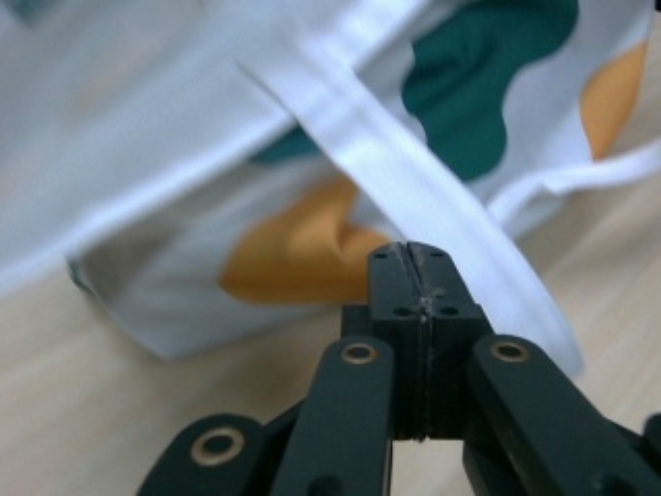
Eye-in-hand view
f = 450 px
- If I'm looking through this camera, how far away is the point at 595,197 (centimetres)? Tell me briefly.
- Roughly 28.5 centimeters.
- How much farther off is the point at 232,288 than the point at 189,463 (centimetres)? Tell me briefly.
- 13.1 centimeters more distance.
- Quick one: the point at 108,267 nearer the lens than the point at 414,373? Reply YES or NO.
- NO
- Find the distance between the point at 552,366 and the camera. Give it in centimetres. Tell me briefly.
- Maybe 6.5 centimeters.
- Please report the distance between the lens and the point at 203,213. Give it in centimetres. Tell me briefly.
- Close to 16.8 centimeters.
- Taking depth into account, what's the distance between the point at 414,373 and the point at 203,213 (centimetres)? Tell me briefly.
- Straight line: 11.3 centimeters.
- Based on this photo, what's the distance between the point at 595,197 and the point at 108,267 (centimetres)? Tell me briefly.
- About 28.6 centimeters, straight-line.
